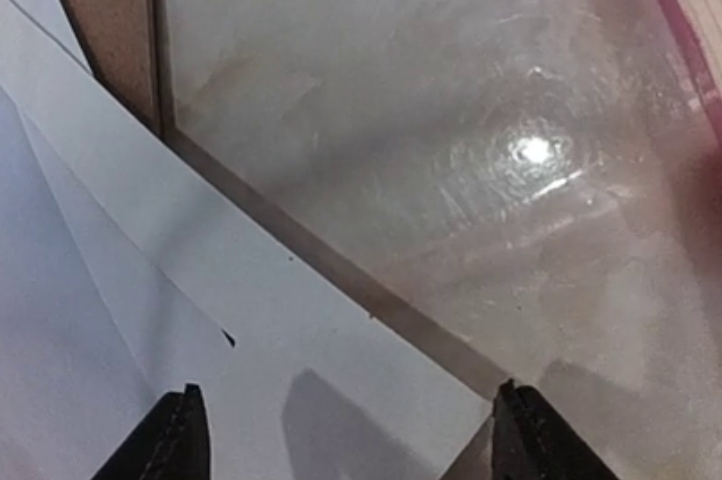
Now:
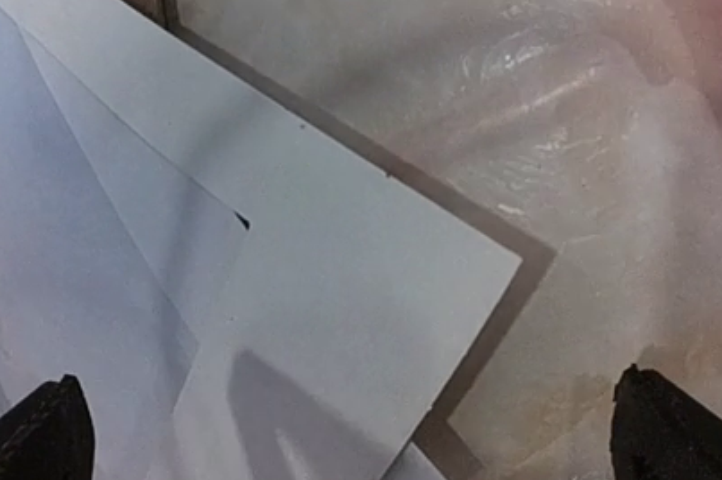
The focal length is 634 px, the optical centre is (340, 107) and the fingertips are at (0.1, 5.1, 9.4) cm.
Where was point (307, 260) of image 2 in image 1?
[288, 379]
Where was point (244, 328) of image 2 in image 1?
[223, 439]
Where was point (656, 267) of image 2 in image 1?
[625, 406]
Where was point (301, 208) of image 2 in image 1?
[285, 330]
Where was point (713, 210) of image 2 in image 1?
[685, 358]
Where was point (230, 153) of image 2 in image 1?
[218, 268]
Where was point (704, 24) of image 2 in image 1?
[692, 179]
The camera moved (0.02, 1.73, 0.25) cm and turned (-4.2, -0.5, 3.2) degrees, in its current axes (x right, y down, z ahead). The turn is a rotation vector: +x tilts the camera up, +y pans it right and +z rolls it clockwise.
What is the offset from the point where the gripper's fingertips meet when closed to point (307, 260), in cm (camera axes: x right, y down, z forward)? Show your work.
Match in image 1: (288, 379)
Lens distortion: too large to triangulate
Estimated depth ≈ 12.7 cm
Right of the camera = (x - centre x) · depth / focal length = (307 - 340) · 12.7 / 634 = -0.7 cm
Down from the camera = (y - centre y) · depth / focal length = (260 - 107) · 12.7 / 634 = 3.1 cm
From the fingertips = (right, down, depth) - fingertips = (-0.7, 3.1, 12.7) - (0.1, 5.1, 9.4) = (-0.8, -2.0, 3.3) cm
If I closed now, would that point be between the fingertips? no
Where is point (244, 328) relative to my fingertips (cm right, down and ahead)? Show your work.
Match in image 1: (223, 439)
Lens distortion: too large to triangulate
Estimated depth ≈ 13.4 cm
Right of the camera ≈ -2.1 cm
Down from the camera ≈ 4.9 cm
From the fingertips = (right, down, depth) - fingertips = (-2.1, 4.9, 13.4) - (0.1, 5.1, 9.4) = (-2.2, -0.2, 4.0) cm
If I closed now, would that point be between the fingertips? no
